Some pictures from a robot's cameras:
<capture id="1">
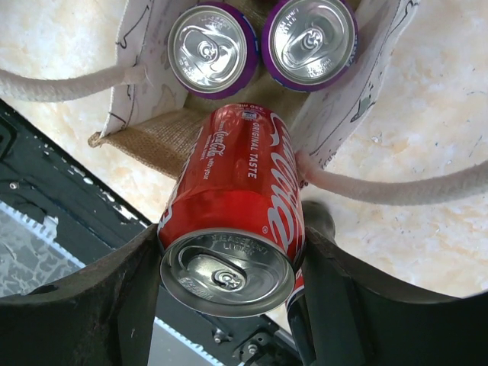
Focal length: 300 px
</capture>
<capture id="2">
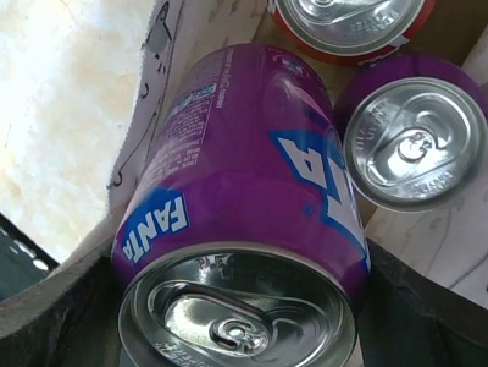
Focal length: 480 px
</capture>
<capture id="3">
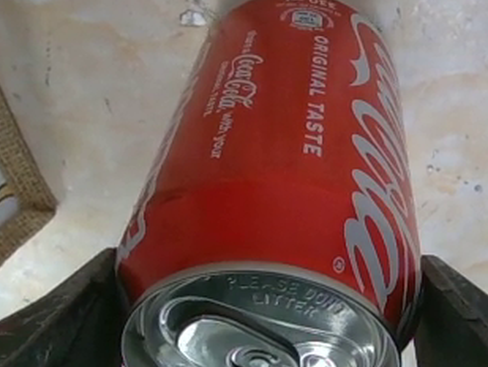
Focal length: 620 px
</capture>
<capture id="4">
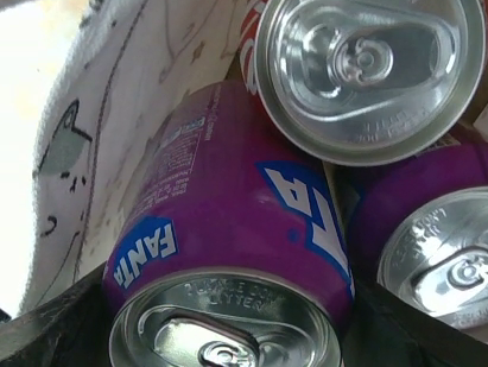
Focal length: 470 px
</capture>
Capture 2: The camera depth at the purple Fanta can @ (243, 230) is 3.8 inches.
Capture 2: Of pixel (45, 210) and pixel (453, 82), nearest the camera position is pixel (453, 82).
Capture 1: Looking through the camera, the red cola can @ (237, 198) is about 4.4 inches away.
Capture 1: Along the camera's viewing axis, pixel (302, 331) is 8.6 inches out.
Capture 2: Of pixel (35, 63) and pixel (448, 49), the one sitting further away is pixel (35, 63).
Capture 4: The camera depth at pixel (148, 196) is 4.5 inches.
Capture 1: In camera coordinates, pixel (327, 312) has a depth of 3.8 inches.
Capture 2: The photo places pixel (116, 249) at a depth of 4.4 inches.
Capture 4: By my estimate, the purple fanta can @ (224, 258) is 3.7 inches from the camera.
